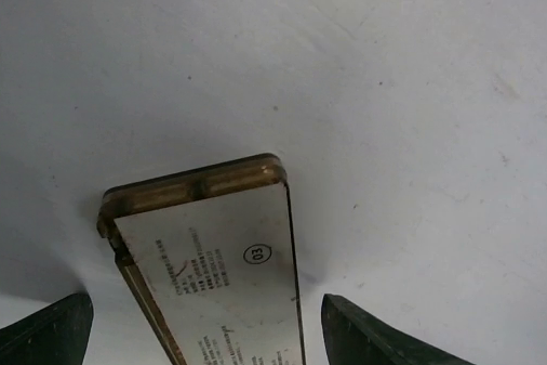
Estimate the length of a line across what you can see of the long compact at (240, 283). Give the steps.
Actual span: about 5.1 cm
Edge pixels: (139, 304), (297, 272)
Span in pixels = sqrt((297 - 139)^2 + (304 - 272)^2) = 161 px
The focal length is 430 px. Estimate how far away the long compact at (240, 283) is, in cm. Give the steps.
Depth = focal length * actual span / span in pixels = 430 * 5.1 / 161 = 13.6 cm
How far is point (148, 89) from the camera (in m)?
0.10
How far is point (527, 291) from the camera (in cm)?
17.9
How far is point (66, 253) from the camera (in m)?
0.13
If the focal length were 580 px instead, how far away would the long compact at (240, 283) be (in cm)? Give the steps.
Depth = focal length * actual span / span in pixels = 580 * 5.1 / 161 = 18.4 cm
